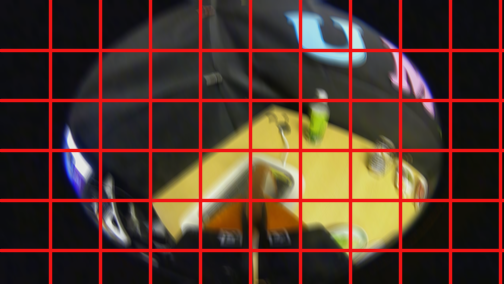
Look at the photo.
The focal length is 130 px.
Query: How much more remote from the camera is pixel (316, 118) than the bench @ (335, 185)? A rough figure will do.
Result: Estimated 7 centimeters.
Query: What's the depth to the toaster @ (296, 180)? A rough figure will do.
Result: It's 19 centimeters away.
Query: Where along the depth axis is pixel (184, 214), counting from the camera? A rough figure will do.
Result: I'd estimate 30 centimeters.
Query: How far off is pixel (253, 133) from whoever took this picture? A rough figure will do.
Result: About 57 centimeters.
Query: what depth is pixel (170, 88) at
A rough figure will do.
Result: It's roughly 53 centimeters from the lens.
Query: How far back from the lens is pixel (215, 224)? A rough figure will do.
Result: Estimated at 8 centimeters.
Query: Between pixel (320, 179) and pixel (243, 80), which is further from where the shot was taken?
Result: Pixel (243, 80) is farther.
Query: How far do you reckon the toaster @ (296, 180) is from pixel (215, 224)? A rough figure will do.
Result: 14 centimeters or so.
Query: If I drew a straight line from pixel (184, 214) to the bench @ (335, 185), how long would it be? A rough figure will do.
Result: Roughly 47 centimeters.
